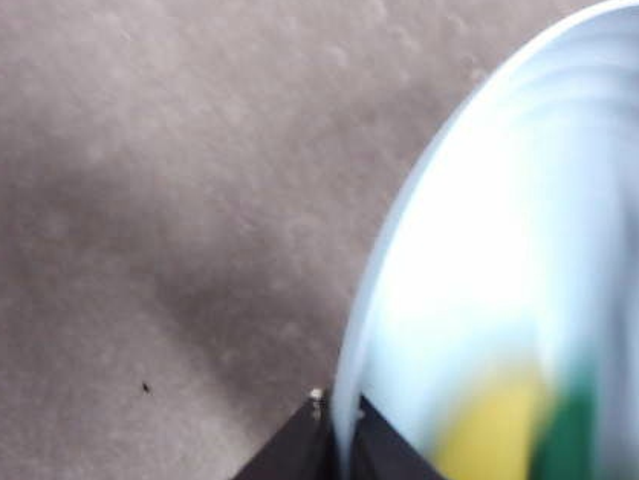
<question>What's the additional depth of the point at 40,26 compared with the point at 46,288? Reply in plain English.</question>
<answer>Subtracting the depth of the point at 46,288 from that of the point at 40,26 gives 4.7 cm.</answer>
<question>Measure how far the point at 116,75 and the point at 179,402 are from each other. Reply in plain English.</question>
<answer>distance from the point at 116,75 to the point at 179,402 is roughly 15.8 cm</answer>
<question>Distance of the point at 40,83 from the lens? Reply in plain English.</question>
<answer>Looking through the camera, the point at 40,83 is about 32.7 cm away.</answer>
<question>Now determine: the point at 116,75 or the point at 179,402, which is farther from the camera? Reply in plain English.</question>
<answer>Ranking the point at 116,75 and the point at 179,402 by depth, the farther comes out as the point at 116,75.</answer>
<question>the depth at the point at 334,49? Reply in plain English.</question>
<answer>The point at 334,49 sits 36.7 cm from the camera.</answer>
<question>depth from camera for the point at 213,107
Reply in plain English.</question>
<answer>From where the picture was taken, the point at 213,107 is about 33.9 cm away.</answer>
